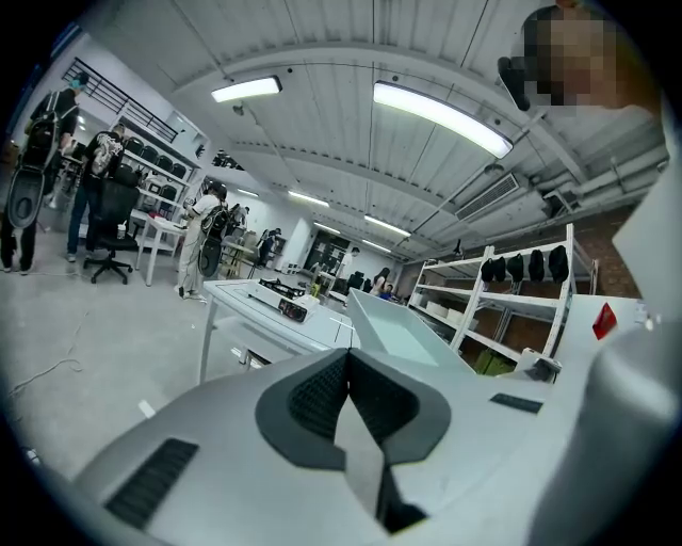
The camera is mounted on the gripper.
Input: Please report how much more distance separates the camera from the point at x=477, y=222 than from the point at x=423, y=144. Give it in feet.
Output: 1.4 feet.
Input: need distance the point at x=249, y=326 to the point at x=220, y=296
Give it in feet.
Output: 1.0 feet.
Input: Looking at this photo, would you say the point at x=323, y=229 is nearer to the camera than the point at x=249, y=326?
Output: No.
Input: Relative to the point at x=220, y=296, how far back does the point at x=410, y=263 sit? Give it in feet.
Output: 15.9 feet.
Input: The point at x=299, y=306 is how far from the camera? Give it in feet.
Output: 2.3 feet.
